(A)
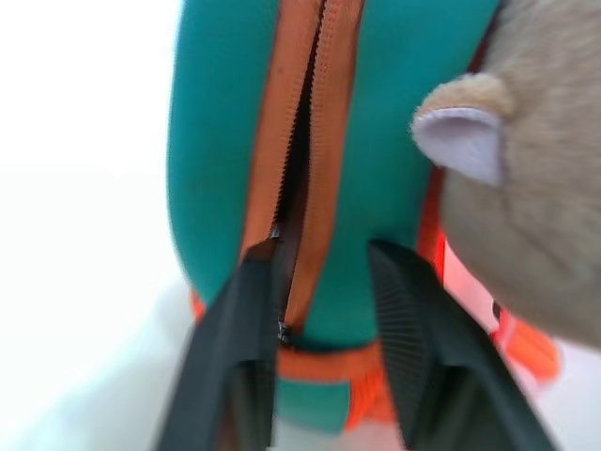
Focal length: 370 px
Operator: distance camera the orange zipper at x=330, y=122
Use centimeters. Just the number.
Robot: 8.0
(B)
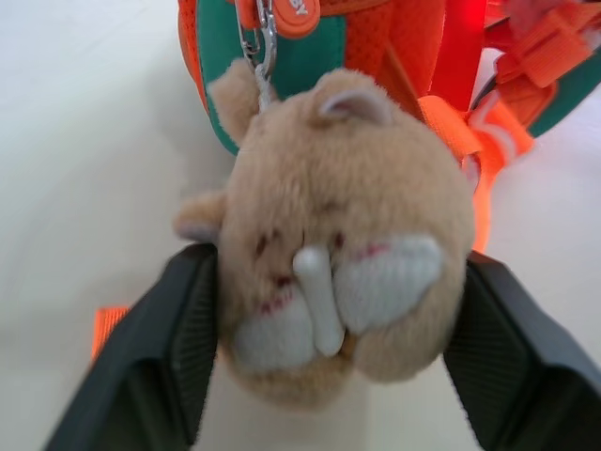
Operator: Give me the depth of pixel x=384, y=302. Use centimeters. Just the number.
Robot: 7.3
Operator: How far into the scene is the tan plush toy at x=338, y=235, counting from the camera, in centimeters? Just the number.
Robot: 7.6
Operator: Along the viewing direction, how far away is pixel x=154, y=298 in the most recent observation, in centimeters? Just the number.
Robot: 6.8
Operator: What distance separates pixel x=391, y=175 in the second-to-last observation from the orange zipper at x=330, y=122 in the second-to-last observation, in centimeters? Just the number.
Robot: 1.9
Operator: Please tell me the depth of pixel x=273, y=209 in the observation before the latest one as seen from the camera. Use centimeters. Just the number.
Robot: 9.7
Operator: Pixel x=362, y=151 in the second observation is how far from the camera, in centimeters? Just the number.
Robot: 7.8
